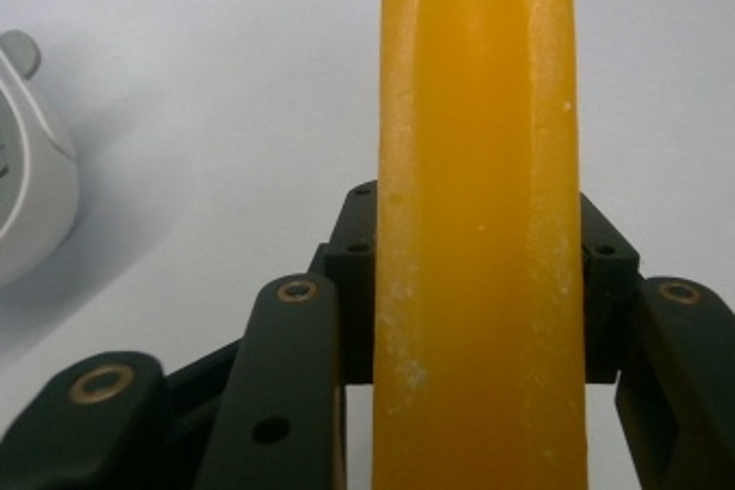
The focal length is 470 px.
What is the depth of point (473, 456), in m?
0.07
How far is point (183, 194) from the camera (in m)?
0.20
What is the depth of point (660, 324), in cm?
6.8
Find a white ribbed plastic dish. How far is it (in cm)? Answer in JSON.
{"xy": [9, 204], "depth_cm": 15.0}
